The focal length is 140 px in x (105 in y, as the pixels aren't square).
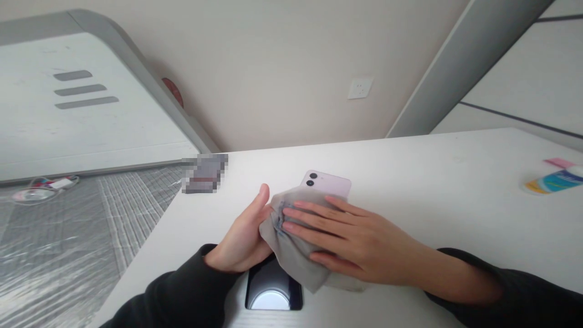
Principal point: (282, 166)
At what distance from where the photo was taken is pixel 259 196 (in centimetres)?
16.9

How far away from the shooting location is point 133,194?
23.71 inches

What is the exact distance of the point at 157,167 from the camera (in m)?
0.736

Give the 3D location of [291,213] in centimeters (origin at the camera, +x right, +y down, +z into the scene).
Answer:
(1.2, 8.4, 19.3)

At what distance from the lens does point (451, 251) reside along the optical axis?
0.164 metres

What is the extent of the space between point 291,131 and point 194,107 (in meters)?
0.474

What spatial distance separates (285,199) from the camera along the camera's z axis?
0.670 ft

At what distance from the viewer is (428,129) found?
647 millimetres

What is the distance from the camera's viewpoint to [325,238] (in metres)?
0.164

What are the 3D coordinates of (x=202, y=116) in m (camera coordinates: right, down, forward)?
(-0.371, -0.306, 0.670)

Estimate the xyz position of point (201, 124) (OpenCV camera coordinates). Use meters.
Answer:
(-0.387, -0.264, 0.693)

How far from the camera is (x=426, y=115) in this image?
629mm

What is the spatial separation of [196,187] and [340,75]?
2.558 feet

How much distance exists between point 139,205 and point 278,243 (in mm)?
659

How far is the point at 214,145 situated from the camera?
77.0cm
